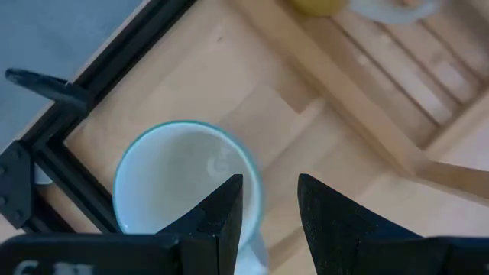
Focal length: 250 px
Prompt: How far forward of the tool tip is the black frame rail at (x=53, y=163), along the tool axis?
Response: roughly 121 millimeters

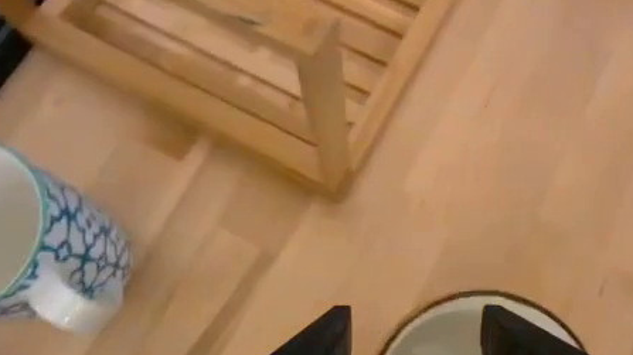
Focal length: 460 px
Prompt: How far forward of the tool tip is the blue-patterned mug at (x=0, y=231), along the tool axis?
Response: roughly 106 millimeters

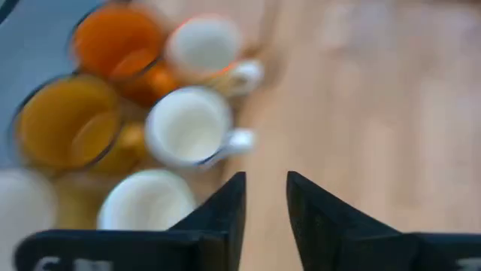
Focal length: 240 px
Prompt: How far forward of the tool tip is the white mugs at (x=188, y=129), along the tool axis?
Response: roughly 140 millimeters

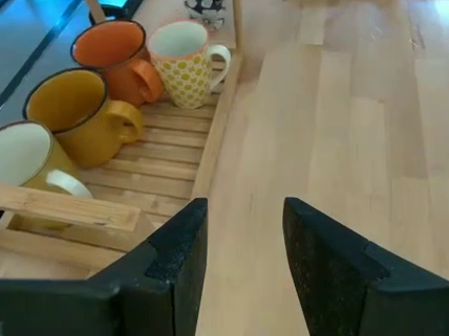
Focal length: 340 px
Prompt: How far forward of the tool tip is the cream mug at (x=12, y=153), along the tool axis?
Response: roughly 250 millimeters

